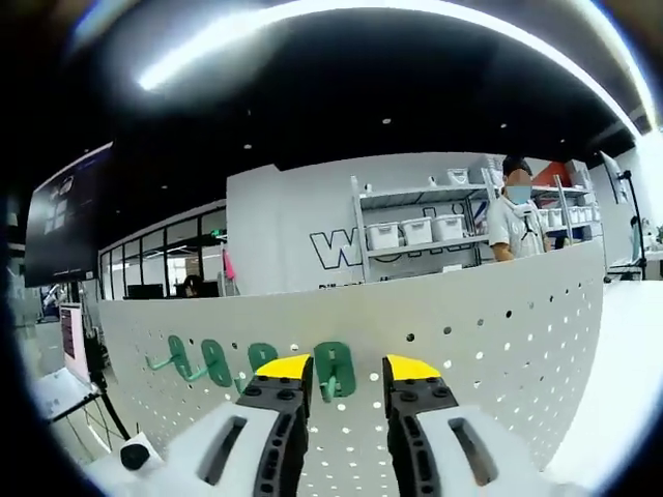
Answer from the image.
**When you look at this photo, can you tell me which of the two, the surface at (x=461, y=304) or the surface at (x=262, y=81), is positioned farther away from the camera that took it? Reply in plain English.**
Of the surface at (x=461, y=304) and the surface at (x=262, y=81), the more remote from the camera is the surface at (x=262, y=81).

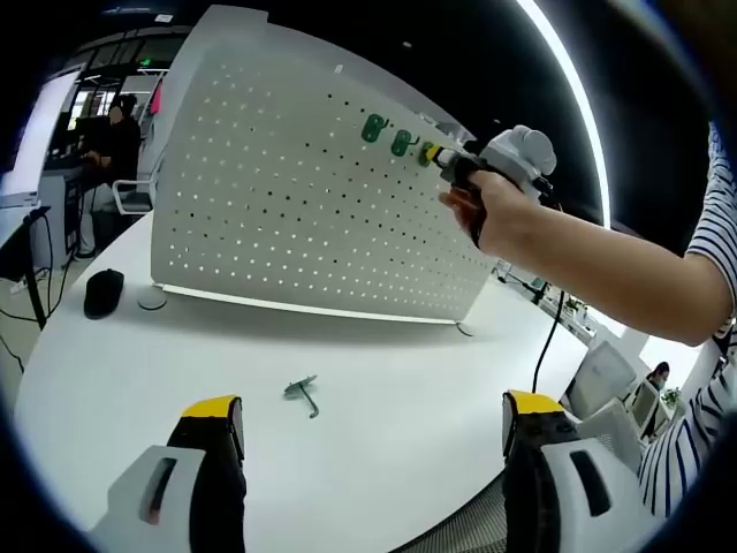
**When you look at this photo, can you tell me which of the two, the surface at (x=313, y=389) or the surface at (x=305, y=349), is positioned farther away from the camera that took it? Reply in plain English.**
Of the surface at (x=313, y=389) and the surface at (x=305, y=349), the more remote from the camera is the surface at (x=305, y=349).

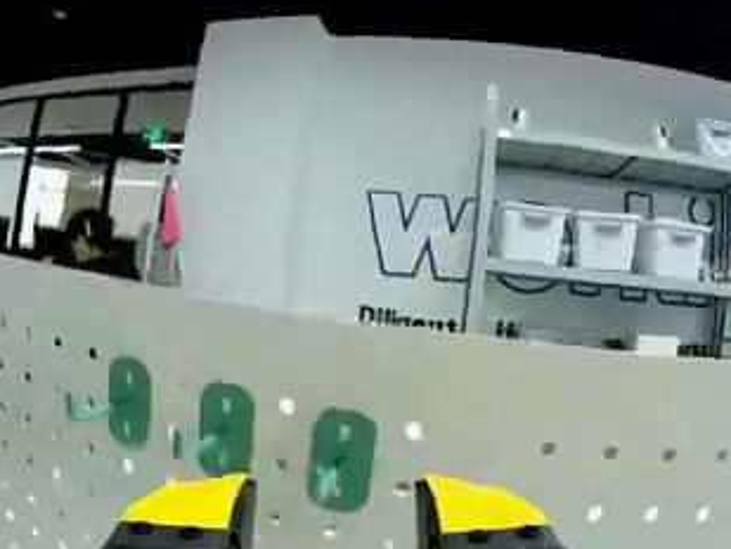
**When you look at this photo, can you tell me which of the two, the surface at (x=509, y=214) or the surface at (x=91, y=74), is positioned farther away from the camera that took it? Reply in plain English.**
Of the surface at (x=509, y=214) and the surface at (x=91, y=74), the more remote from the camera is the surface at (x=91, y=74).

